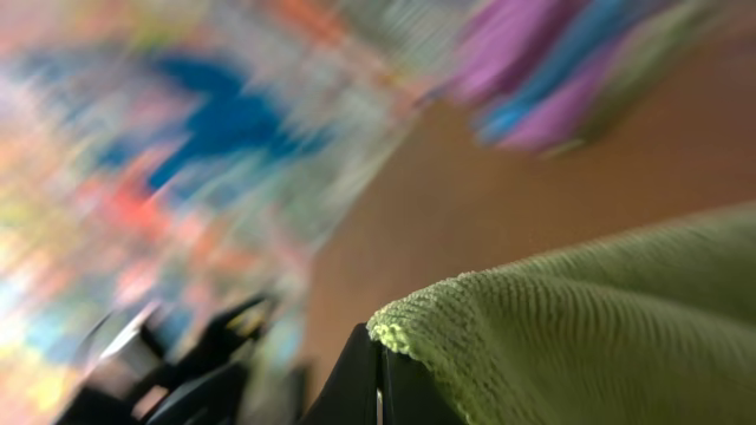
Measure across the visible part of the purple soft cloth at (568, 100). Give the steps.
Real span ≈ 3.4 cm
Endpoints: (557, 89), (582, 115)
Span in the image = √((582 − 557)² + (115 − 89)²) = 36 px
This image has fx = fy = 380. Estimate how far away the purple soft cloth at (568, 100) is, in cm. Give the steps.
Distance = focal length × real span ÷ span in the image = 380 × 3.4 ÷ 36 = 35.9 cm
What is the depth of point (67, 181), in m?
1.06
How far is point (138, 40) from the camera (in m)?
0.94
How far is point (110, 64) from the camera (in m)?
0.96
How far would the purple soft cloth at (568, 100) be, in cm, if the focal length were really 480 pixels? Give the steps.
Distance = focal length × real span ÷ span in the image = 480 × 3.4 ÷ 36 = 45.3 cm
